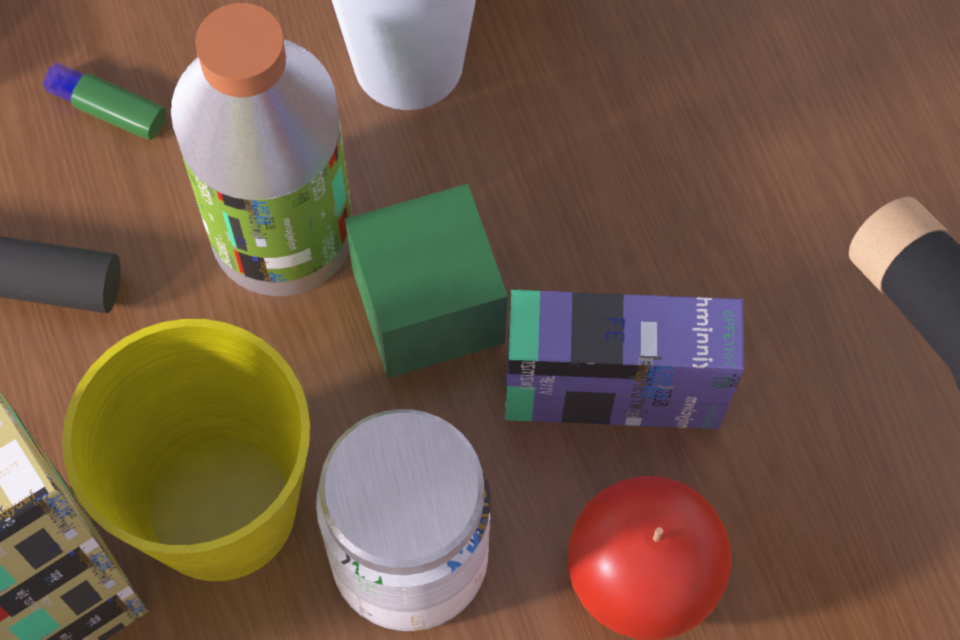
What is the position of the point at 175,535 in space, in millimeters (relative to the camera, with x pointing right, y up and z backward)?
(-120, -85, -709)

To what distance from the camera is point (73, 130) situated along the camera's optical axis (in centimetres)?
78.0

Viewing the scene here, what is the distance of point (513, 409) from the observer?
0.72m

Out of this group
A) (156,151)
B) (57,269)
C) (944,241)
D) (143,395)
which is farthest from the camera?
(156,151)

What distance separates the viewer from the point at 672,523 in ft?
2.16

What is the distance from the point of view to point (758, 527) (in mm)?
717

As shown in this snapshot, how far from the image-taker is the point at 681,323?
2.203 ft

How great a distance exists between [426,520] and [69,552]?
0.392 feet

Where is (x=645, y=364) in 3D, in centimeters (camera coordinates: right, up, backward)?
(6.1, -1.6, -66.6)

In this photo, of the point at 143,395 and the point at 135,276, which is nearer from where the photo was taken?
the point at 143,395

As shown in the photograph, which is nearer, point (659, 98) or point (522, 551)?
point (522, 551)

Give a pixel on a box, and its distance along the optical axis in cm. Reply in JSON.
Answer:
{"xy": [623, 358], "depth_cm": 66.6}

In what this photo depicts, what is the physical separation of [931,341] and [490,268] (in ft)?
0.61

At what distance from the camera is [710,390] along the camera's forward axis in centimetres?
68.9

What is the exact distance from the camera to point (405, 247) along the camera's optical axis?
705 millimetres

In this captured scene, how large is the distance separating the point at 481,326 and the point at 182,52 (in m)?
0.19

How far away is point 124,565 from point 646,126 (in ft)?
0.95

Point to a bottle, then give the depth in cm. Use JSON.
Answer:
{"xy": [264, 153], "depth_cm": 64.4}

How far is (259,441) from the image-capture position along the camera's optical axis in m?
0.72
